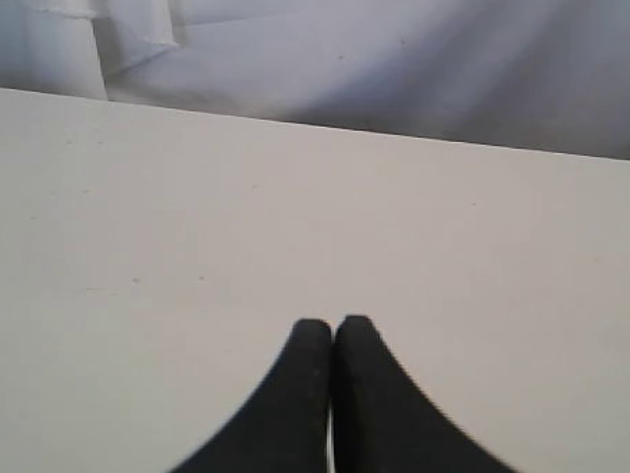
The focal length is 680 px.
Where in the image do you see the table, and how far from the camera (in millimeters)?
(96, 213), 530 millimeters

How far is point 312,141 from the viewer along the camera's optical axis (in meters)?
0.67

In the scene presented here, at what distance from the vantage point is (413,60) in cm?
83.0

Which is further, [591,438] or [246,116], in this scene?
[246,116]

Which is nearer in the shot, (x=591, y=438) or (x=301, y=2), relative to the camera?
(x=591, y=438)

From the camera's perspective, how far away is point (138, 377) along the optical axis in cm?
38.8

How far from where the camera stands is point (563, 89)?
2.785 feet

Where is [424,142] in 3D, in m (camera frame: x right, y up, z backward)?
(0.111, 0.095, -0.687)

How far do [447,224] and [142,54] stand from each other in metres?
0.49

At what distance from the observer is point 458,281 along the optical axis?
0.48 m

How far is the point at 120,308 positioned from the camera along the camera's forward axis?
0.44m

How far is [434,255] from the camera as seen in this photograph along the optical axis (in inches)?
20.16

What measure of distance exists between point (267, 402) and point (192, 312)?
35.9 centimetres

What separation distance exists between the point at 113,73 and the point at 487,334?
2.078 feet

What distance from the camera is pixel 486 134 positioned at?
0.88m

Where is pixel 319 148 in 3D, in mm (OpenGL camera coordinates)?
(4, 86, -660)

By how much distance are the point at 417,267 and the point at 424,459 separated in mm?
428

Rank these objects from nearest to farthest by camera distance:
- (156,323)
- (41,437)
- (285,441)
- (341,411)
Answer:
1. (285,441)
2. (341,411)
3. (41,437)
4. (156,323)
